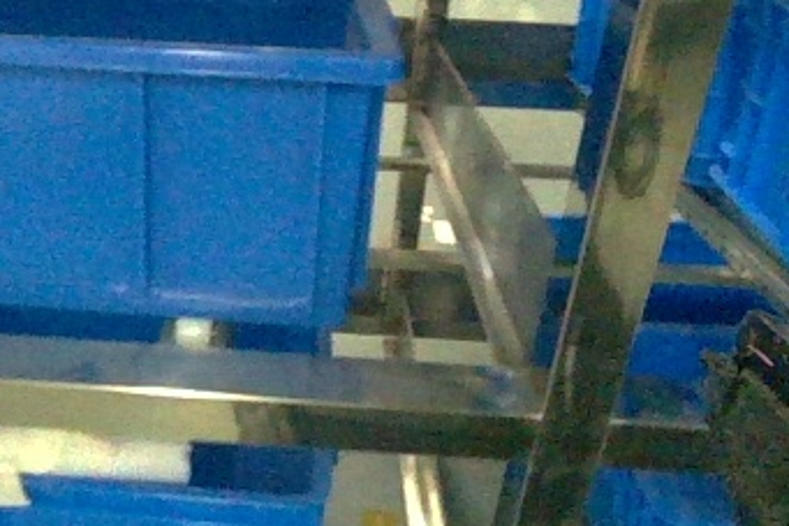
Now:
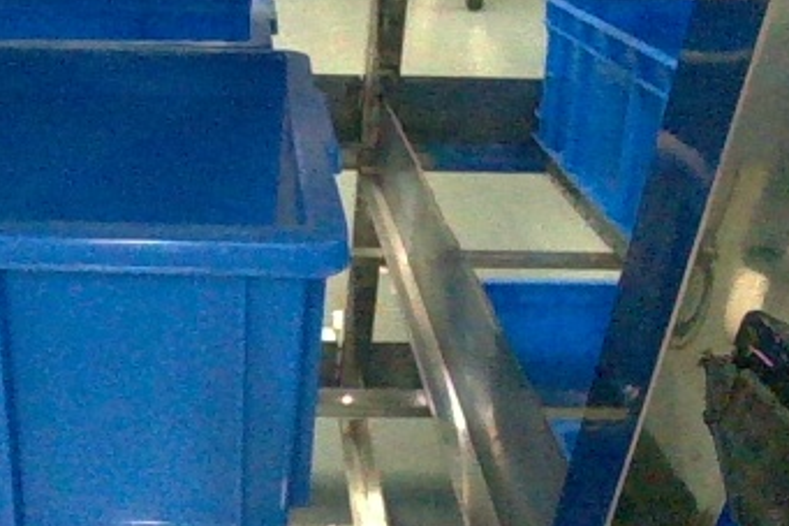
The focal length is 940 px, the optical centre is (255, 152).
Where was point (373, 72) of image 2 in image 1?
[423, 18]
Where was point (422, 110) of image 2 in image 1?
[467, 51]
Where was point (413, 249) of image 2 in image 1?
[454, 161]
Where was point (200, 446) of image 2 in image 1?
[285, 221]
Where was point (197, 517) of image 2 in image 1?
[280, 282]
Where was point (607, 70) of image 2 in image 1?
hidden
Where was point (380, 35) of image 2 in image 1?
out of view
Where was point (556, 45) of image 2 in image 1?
out of view
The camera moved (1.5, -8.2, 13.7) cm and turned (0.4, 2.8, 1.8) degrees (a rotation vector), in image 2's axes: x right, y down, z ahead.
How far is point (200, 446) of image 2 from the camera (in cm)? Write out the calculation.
Same point in image 1: (285, 221)
Lens distortion: small
Corrected for the turn = (285, 221) rotated by (-0.4, -2.8, -1.8) degrees = (241, 227)
Shift in y = 227 - 446 = -219 px
Pixels from centre = 227 - 152 = 75 px
Depth = (focal length * move down - pixels from centre * move ahead) / shift = (940 * (-8.2) - 75 * 13.7) / (-219) = (-7708 - 1027.5) / (-219) = -8735.5 / (-219) = 39.9 cm
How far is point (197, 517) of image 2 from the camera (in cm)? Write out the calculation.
Same point in image 1: (280, 282)
Lens distortion: small
Corrected for the turn = (280, 282) rotated by (-0.4, -2.8, -1.8) degrees = (238, 289)
Shift in y = 289 - 517 = -228 px
Pixels from centre = 289 - 152 = 137 px
Depth = (focal length * move down - pixels from centre * move ahead) / shift = (940 * (-8.2) - 137 * 13.7) / (-228) = (-7708 - 1876.9) / (-228) = -9584.9 / (-228) = 42.0 cm
